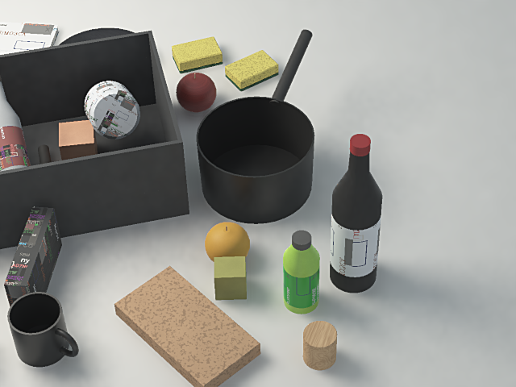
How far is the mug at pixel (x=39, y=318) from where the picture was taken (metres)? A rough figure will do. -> 1.8 meters
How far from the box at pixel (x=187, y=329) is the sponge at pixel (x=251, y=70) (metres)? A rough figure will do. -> 0.6 meters
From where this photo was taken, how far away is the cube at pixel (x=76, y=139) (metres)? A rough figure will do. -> 2.1 meters
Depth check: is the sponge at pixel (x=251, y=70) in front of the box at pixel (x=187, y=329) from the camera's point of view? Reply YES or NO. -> NO
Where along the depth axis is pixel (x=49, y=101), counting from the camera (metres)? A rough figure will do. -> 2.2 meters
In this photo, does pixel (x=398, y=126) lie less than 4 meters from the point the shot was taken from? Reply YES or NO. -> YES
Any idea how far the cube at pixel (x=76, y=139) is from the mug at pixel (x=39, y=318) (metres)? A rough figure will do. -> 0.4 meters
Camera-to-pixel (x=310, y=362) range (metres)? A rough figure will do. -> 1.8 meters
